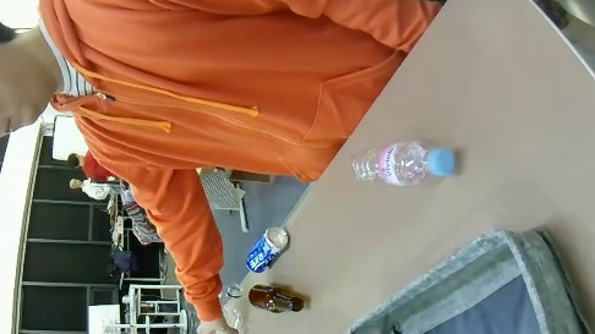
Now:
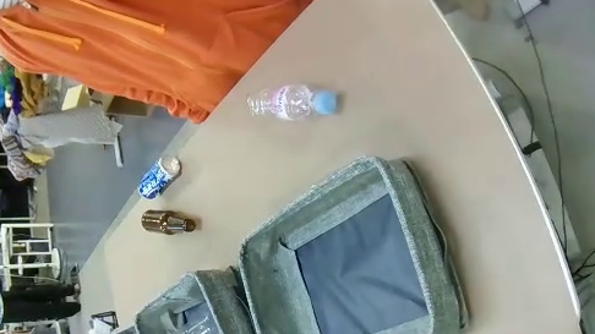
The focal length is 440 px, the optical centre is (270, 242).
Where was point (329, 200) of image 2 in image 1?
[451, 282]
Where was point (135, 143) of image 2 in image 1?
[259, 209]
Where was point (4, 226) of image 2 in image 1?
[132, 287]
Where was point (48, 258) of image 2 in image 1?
[176, 319]
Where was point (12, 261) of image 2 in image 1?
[140, 320]
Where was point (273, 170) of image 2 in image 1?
[386, 245]
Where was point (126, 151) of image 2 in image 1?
[251, 216]
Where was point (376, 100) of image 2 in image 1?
[501, 155]
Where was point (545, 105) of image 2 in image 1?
out of view
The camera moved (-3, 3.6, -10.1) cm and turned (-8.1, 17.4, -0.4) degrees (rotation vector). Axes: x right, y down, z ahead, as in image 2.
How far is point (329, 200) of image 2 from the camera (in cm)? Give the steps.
Match in image 1: (451, 282)
Lens distortion: too large to triangulate
Depth by eye ≈ 58.4 cm
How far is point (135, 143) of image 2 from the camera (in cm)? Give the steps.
Match in image 1: (259, 209)
Lens distortion: too large to triangulate
Depth by eye ≈ 324.3 cm
